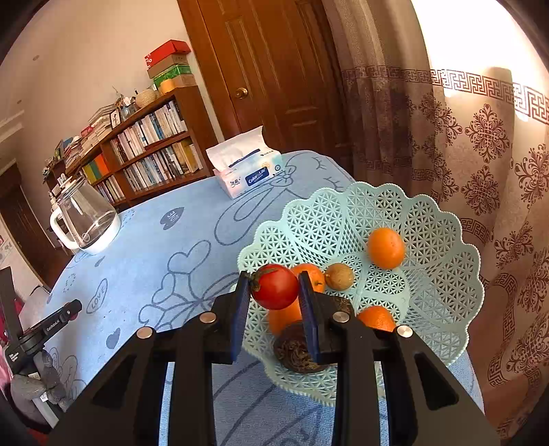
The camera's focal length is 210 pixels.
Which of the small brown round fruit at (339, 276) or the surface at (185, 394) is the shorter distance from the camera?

surface at (185, 394)

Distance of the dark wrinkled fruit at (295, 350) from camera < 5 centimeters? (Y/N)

N

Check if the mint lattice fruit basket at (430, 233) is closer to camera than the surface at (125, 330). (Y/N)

Y

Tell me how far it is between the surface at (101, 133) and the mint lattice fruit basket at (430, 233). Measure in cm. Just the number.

177.2

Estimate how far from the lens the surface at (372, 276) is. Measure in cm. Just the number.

19.5

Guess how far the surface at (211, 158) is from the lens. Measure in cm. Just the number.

39.3

